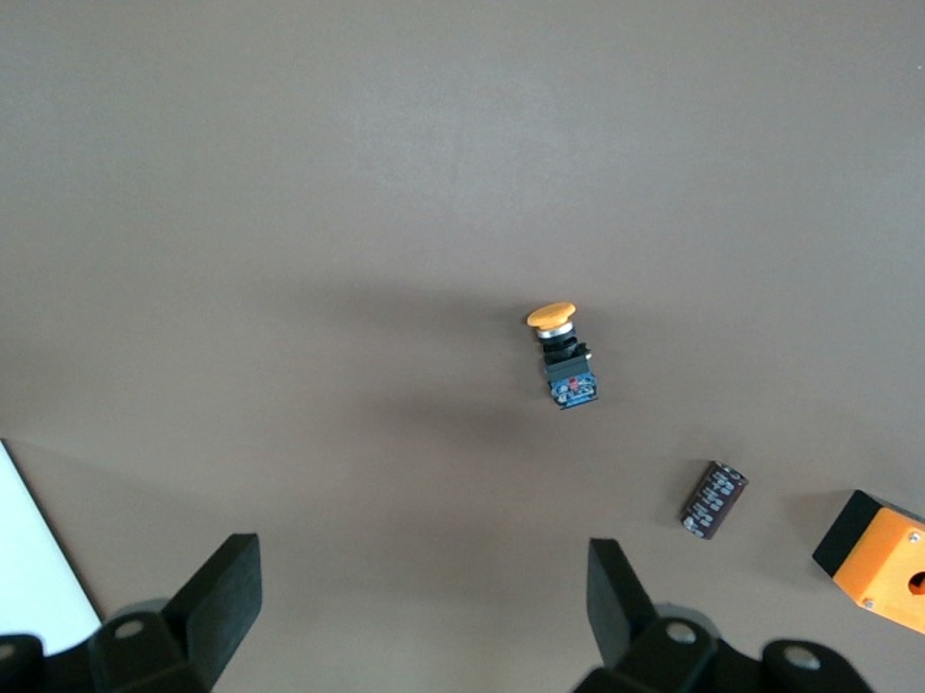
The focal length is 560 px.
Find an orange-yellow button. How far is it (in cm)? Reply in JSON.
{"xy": [551, 316], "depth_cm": 43.1}
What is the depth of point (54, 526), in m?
0.516
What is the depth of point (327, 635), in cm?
53.7
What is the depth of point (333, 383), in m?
0.477
